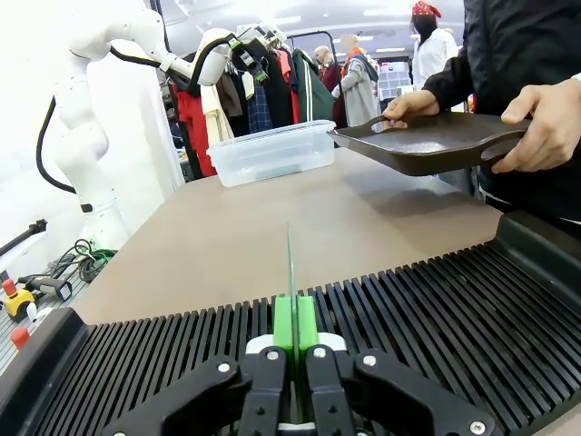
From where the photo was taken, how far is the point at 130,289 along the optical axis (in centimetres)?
38.6

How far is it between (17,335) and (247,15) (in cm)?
509.2

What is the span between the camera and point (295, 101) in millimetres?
1850

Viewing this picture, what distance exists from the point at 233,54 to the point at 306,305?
74.4 centimetres

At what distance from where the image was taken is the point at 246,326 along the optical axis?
0.796 feet

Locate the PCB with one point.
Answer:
(290,272)

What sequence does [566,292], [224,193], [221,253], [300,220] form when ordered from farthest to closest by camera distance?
1. [224,193]
2. [300,220]
3. [221,253]
4. [566,292]

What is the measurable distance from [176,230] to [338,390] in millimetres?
546

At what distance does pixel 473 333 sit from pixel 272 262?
0.806 feet

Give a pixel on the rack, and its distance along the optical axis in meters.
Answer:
(427, 300), 0.230 meters

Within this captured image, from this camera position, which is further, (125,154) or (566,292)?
(125,154)

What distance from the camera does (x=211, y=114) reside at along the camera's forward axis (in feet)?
6.183

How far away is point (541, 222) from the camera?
238 mm

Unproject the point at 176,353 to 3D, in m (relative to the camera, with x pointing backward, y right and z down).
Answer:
(-0.224, -0.086, 0.097)

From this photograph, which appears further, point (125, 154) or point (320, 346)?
point (125, 154)

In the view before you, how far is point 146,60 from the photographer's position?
2.716ft

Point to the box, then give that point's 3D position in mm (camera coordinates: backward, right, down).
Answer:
[273, 153], at (-768, -42, -171)

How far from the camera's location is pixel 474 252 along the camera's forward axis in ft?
0.894

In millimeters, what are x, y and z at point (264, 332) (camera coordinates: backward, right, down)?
(-233, -20, 79)

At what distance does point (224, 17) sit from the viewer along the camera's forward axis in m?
4.074
